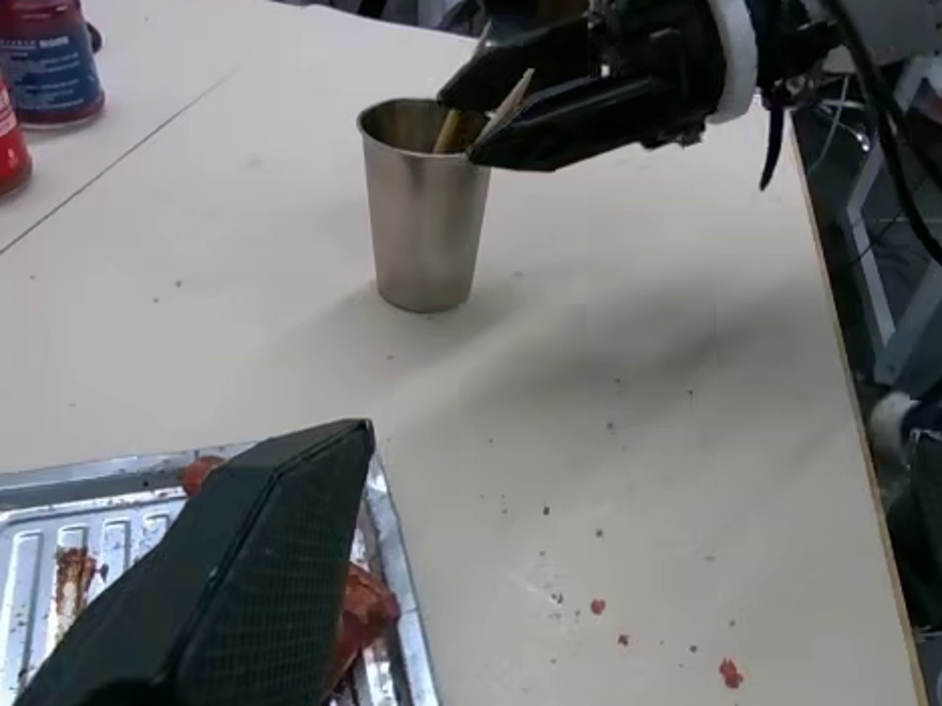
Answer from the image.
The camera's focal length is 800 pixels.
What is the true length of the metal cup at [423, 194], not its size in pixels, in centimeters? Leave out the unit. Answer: 9.8
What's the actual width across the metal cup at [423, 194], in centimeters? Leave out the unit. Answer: 5.3
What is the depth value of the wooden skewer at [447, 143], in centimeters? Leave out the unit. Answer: 35.5
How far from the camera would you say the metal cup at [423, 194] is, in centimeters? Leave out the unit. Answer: 34.3
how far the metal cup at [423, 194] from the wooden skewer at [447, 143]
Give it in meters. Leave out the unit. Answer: 0.030
